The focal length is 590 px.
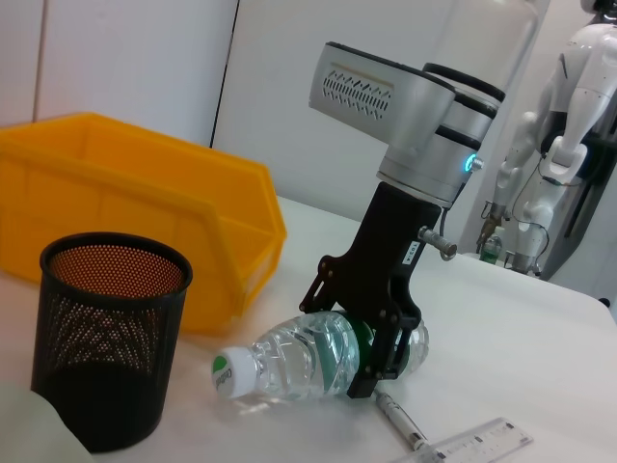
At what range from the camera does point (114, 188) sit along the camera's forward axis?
0.43 metres

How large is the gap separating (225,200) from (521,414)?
1.033ft

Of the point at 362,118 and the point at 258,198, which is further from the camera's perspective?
the point at 258,198

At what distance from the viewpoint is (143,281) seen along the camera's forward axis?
1.230 ft

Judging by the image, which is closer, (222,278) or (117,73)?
(222,278)

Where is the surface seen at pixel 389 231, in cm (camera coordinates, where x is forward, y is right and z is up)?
(40.6, 6.1, 0.2)

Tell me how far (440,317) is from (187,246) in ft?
0.98

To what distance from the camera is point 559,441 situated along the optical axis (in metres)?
0.46

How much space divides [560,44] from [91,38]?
86.64 inches

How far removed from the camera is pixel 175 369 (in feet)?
1.41

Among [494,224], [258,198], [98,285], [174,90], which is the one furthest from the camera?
[494,224]

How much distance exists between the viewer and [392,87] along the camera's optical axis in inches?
13.96

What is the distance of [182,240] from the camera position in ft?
1.42

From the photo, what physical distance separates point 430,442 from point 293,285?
0.23 meters

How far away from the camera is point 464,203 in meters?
0.82

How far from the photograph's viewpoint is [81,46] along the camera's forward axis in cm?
52.9

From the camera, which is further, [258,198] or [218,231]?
[258,198]

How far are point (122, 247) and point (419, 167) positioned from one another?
0.642 feet

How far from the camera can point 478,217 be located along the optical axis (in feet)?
8.50

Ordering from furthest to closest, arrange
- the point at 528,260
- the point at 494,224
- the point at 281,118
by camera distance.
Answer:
1. the point at 494,224
2. the point at 528,260
3. the point at 281,118

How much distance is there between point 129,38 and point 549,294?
1.906 feet

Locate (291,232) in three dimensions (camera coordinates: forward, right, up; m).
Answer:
(0.737, -0.013, 0.002)

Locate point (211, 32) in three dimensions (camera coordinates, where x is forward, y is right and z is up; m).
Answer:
(0.776, -0.119, 0.265)
